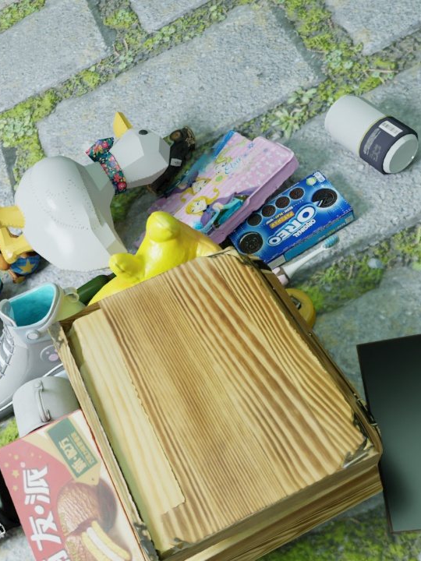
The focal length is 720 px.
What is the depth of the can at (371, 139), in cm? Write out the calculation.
Edges: (331, 105), (412, 161)
Actual span ~ 12.8 cm
Span in the image = sqrt((412 - 331)**2 + (161 - 105)**2) = 98 px
Depth = focal length * actual span / span in the image = 720 * 12.8 / 98 = 94.0 cm
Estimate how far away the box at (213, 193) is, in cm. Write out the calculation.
Edges: (148, 211), (297, 162)
Actual span ~ 21.6 cm
Span in the image = sqrt((297 - 148)**2 + (211 - 162)**2) = 157 px
Depth = focal length * actual span / span in the image = 720 * 21.6 / 157 = 99.1 cm
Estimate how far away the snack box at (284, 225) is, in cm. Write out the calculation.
Edges: (242, 253), (338, 192)
Actual span ~ 14.8 cm
Span in the image = sqrt((338 - 242)**2 + (253 - 192)**2) = 114 px
Depth = focal length * actual span / span in the image = 720 * 14.8 / 114 = 93.5 cm
